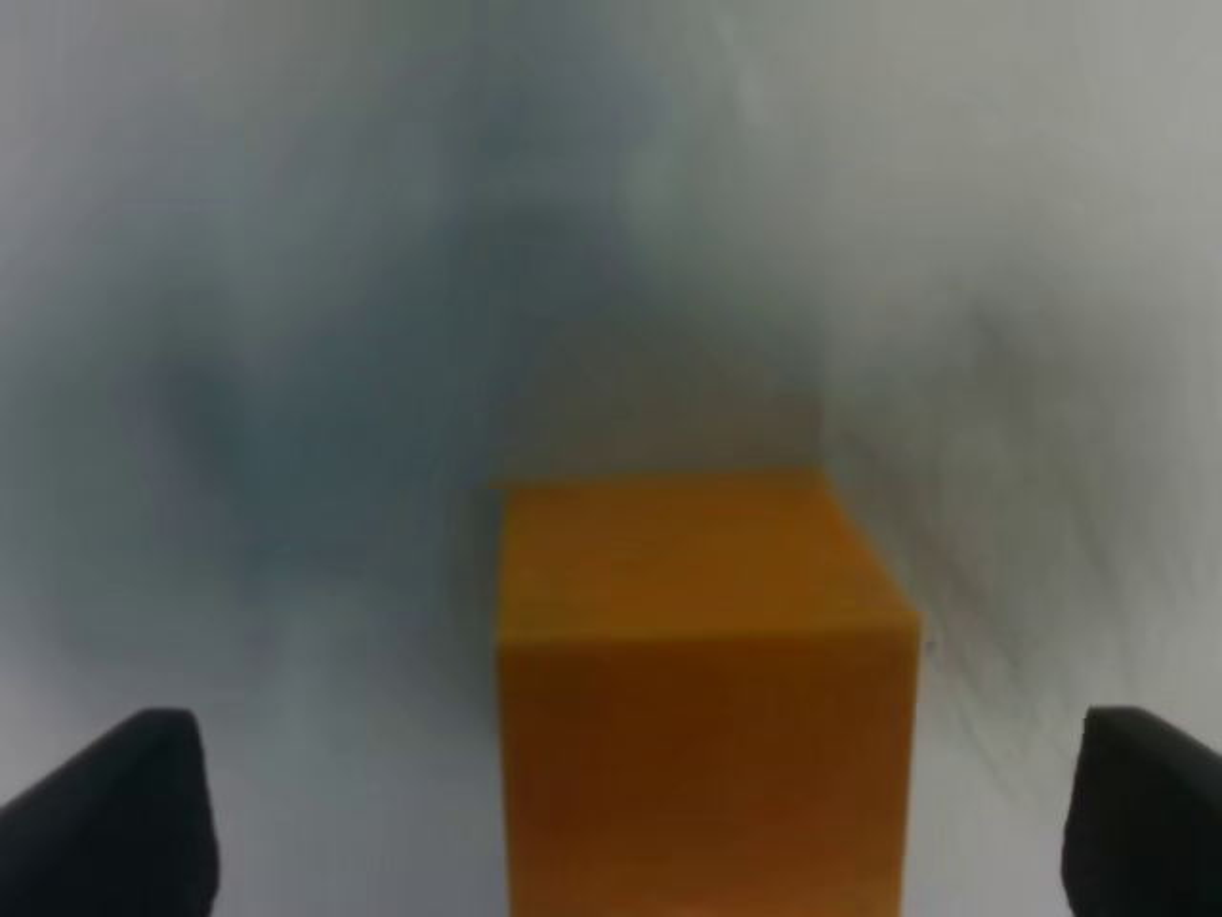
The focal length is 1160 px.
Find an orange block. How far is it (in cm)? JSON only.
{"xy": [711, 644], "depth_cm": 10.8}
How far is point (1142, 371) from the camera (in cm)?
15.0
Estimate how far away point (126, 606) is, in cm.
15.1
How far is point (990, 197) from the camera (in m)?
0.143
